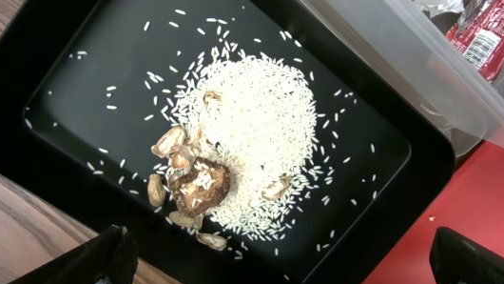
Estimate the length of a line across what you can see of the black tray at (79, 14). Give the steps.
True size ~ 27.2 cm
Edge pixels: (23, 7), (401, 234)
Size in the image = sqrt((401 - 23)**2 + (234 - 7)**2) = 441 px
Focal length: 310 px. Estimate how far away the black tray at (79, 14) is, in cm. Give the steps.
Distance = focal length * true size / size in the image = 310 * 27.2 / 441 = 19.1 cm
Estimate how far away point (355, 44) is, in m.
0.217
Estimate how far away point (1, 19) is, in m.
0.198
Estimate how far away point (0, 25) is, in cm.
19.9
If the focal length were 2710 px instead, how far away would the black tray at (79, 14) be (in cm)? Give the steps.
Distance = focal length * true size / size in the image = 2710 * 27.2 / 441 = 167.1 cm
